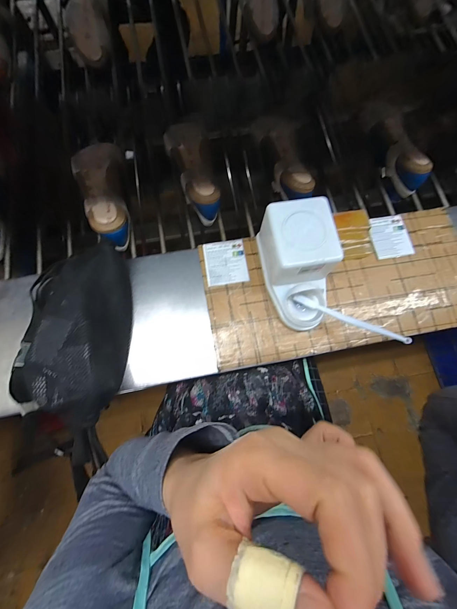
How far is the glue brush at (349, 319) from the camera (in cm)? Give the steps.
Edge pixels: (292, 297), (411, 343)
True span across the view: about 20.0 cm
Span in the image = sqrt((411 - 292)^2 + (343 - 297)^2) = 128 px
Focal length: about 250 px
Depth = focal length * true span / span in the image = 250 * 20.0 / 128 = 39.1 cm
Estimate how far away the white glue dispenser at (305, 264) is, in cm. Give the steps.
Edge pixels: (285, 201), (312, 329)
True span across the view: about 21.2 cm
Span in the image = sqrt((312 - 285)^2 + (329 - 201)^2) = 131 px
Depth = focal length * true span / span in the image = 250 * 21.2 / 131 = 40.5 cm
